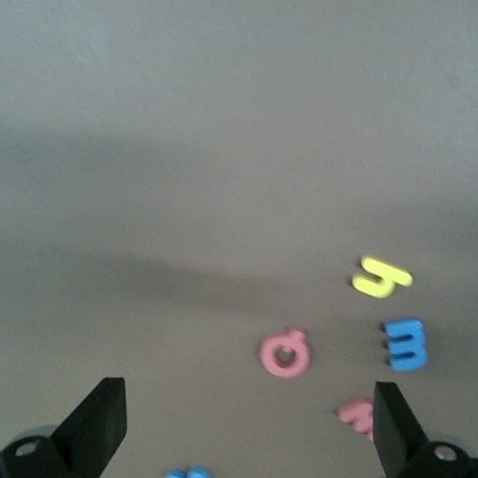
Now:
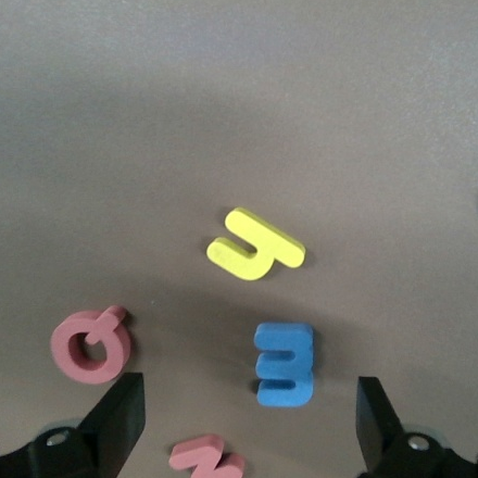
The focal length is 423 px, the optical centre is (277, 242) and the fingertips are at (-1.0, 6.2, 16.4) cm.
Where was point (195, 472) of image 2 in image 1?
[356, 422]
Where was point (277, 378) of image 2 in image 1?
[403, 352]
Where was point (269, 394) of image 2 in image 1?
[399, 363]
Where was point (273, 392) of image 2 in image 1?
[401, 361]
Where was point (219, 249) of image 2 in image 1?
[360, 281]
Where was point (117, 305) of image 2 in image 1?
[299, 326]
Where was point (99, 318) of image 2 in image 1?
[289, 335]
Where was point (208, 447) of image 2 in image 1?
[363, 403]
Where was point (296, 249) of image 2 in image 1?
[406, 274]
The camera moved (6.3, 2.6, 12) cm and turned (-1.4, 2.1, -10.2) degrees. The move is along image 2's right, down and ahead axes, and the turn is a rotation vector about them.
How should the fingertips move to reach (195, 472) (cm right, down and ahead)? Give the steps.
Match in image 1: (356, 422)
Lens distortion: small
With the camera's turn undone = (356, 422) rotated by (1.4, -2.1, 10.2) degrees = (308, 419)
Disparity in x = 308 - 195 = 113 px
Pixels from centre = 308 - 277 = 31 px
Depth = (focal length × move right - pixels from centre × move ahead) / disparity = (423 × 6.3 - 31 × 12) / 113 = (2664.9 - 372) / 113 = 2292.9 / 113 = 20.3 cm
Right of the camera = (x - centre x) × depth / focal length = (195 - 277) × 20.3 / 423 = -3.9 cm
Down from the camera = (y - centre y) × depth / focal length = (472 - 242) × 20.3 / 423 = 11.0 cm
Offset = (right, down, depth) - fingertips = (-3.9, 11.0, 20.3) - (-1.0, 6.2, 16.4) = (-2.9, 4.8, 3.9) cm
Between the fingers? no
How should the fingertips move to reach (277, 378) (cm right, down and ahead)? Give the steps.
Match in image 1: (403, 352)
Lens distortion: small
With the camera's turn undone = (403, 352) rotated by (1.4, -2.1, 10.2) degrees = (365, 359)
Disparity in x = 365 - 277 = 88 px
Pixels from centre = 365 - 277 = 88 px
Depth = (focal length × move right - pixels from centre × move ahead) / disparity = (423 × 6.3 - 88 × 12) / 88 = (2664.9 - 1056) / 88 = 1608.9 / 88 = 18.3 cm
Right of the camera = (x - centre x) × depth / focal length = (277 - 277) × 18.3 / 423 = 0.0 cm
Down from the camera = (y - centre y) × depth / focal length = (378 - 242) × 18.3 / 423 = 5.9 cm
Offset = (right, down, depth) - fingertips = (0.0, 5.9, 18.3) - (-1.0, 6.2, 16.4) = (1.0, -0.3, 1.9) cm
Between the fingers? no
